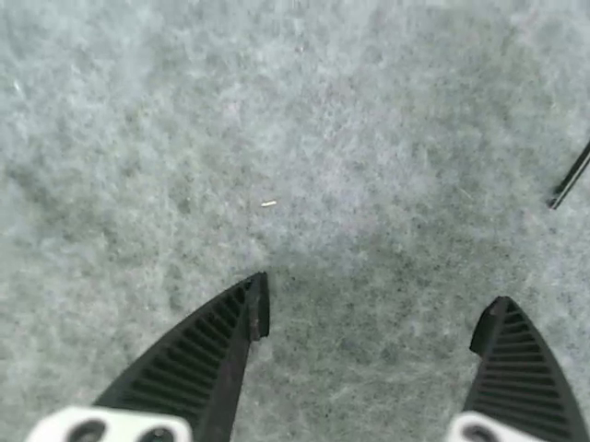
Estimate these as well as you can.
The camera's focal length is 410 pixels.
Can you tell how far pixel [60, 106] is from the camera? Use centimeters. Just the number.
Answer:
11.1
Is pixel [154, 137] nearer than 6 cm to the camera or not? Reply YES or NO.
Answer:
NO
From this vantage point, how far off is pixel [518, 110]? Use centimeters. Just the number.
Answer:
13.4
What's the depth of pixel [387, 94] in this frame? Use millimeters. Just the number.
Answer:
126
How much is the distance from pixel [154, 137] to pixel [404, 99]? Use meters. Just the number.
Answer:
0.074
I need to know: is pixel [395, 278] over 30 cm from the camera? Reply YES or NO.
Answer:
NO
